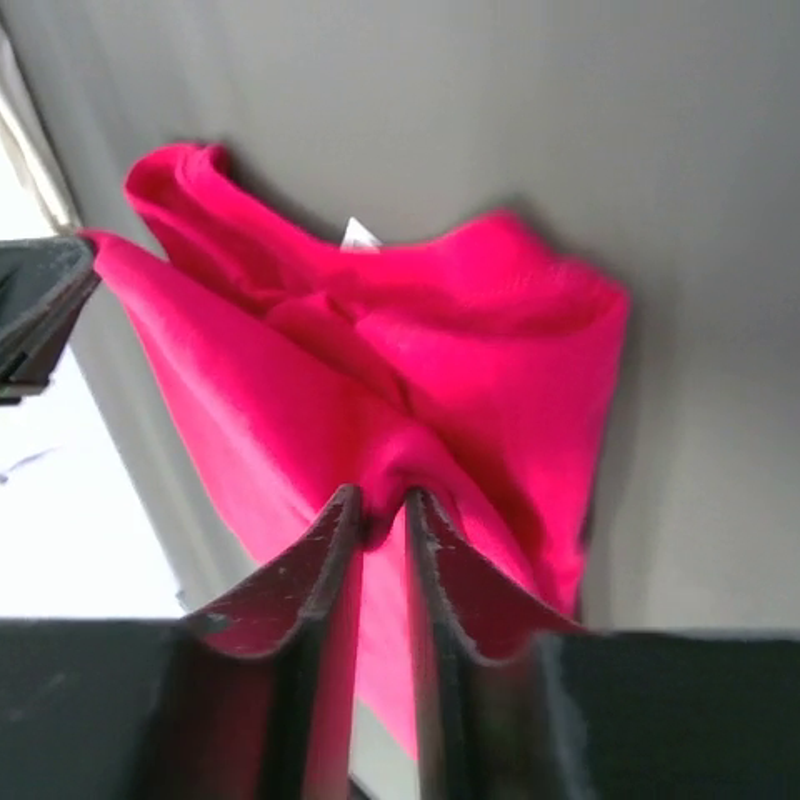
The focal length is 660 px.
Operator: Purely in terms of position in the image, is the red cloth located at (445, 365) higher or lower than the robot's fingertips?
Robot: higher
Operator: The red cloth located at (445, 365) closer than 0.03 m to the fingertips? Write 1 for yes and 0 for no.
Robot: 0
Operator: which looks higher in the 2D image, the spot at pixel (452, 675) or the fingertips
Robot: the fingertips
